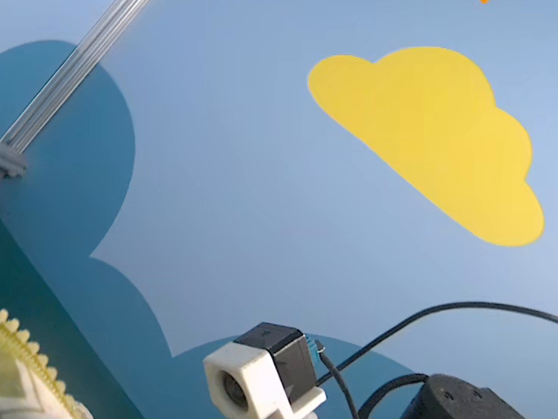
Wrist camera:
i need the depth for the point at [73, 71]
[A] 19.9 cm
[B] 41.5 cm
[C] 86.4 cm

C

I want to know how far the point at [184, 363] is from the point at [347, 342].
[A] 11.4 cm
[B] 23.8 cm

B

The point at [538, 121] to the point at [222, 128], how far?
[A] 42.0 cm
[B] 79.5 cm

A

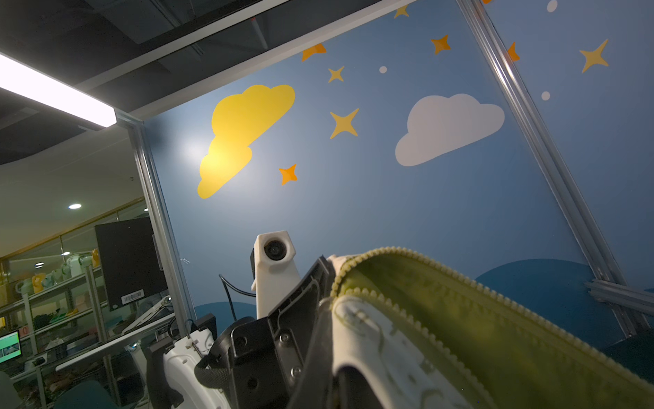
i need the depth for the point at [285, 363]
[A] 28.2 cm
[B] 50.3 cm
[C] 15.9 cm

C

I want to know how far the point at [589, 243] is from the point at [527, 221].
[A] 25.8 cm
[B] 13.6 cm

B

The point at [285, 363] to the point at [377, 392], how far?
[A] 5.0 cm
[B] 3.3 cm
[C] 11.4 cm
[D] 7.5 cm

C

